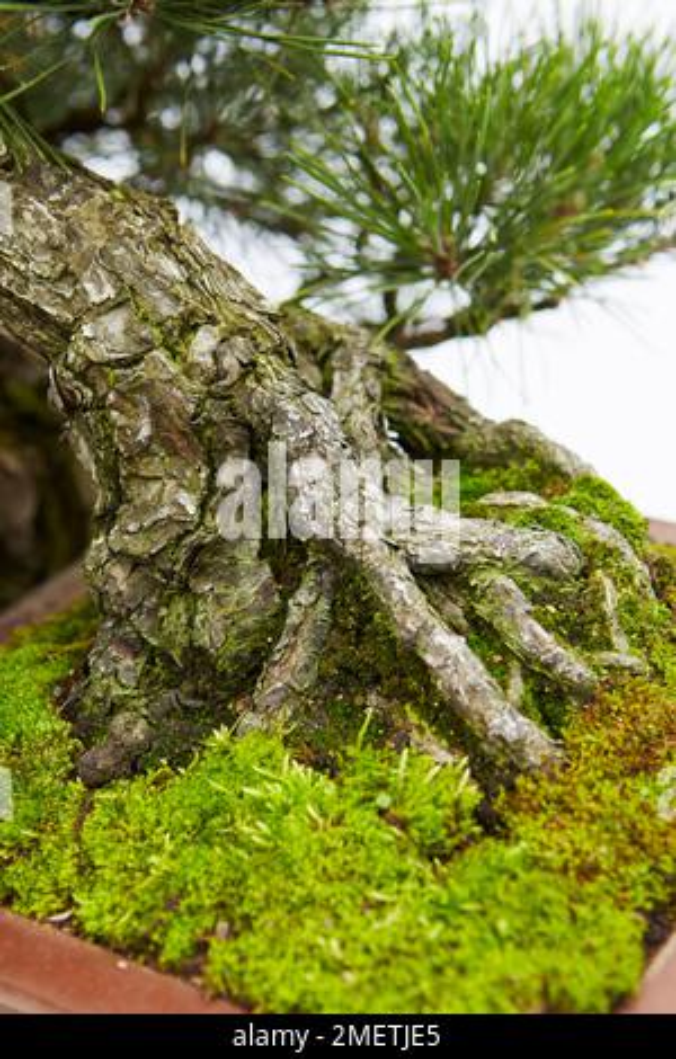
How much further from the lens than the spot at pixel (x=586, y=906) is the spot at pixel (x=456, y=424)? 22.8 centimeters
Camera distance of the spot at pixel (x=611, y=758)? 69.5 centimeters
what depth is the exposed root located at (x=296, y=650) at 72.3 centimeters
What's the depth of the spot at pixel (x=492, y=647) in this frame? 72.4 centimeters
